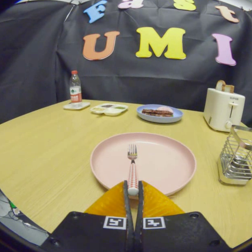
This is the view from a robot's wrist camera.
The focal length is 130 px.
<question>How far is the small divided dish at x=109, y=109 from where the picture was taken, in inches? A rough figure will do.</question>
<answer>~23 in.</answer>
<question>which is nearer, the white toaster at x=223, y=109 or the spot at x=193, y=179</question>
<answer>The spot at x=193, y=179.</answer>
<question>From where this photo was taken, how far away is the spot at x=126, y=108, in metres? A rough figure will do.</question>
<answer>~0.61 m.</answer>
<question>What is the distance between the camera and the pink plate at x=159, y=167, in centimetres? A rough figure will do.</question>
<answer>~23 cm.</answer>
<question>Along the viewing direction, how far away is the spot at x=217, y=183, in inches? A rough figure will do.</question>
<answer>~7 in.</answer>
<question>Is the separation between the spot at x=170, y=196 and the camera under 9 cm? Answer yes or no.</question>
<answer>No.</answer>
